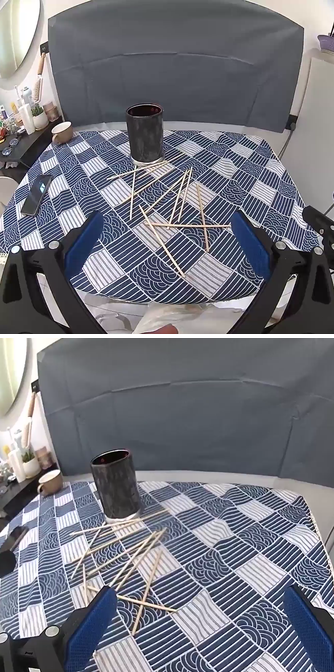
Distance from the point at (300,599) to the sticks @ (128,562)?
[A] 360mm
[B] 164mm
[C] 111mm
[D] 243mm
[A] 360mm
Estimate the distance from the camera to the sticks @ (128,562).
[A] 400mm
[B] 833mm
[A] 400mm
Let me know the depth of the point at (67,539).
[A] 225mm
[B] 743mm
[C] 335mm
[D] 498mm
[D] 498mm
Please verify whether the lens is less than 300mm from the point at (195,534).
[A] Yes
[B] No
[B] No
